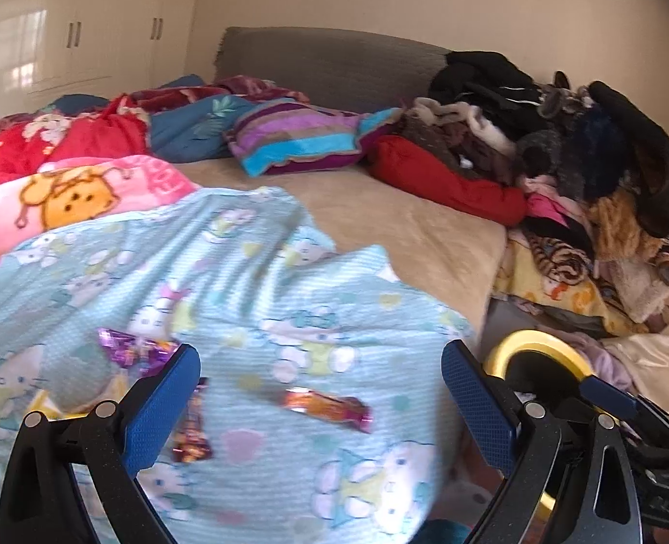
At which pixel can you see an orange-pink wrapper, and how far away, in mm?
(327, 402), 238 mm

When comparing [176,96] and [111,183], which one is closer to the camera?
[111,183]

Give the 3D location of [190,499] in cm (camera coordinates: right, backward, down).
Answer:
(-10.3, -15.2, 17.0)

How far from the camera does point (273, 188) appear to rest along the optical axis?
2.095 feet

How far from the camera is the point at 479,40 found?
1121 millimetres

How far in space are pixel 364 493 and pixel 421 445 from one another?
7.8 centimetres

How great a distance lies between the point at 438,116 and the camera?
860 millimetres

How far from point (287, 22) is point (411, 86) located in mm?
1152

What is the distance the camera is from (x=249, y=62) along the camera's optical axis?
1.590 metres

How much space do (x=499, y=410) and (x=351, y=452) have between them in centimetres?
18.8

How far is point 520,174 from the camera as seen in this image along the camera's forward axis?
0.789 m

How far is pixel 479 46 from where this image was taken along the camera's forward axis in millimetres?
1139

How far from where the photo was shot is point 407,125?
0.812 metres

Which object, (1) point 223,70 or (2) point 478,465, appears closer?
(2) point 478,465

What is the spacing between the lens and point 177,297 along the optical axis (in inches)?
12.21

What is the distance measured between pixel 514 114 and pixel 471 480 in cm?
100.0

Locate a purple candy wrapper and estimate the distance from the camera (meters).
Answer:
[134, 349], 0.215 meters

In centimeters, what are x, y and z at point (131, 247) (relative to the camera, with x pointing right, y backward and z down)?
(-29.0, -35.5, -3.4)
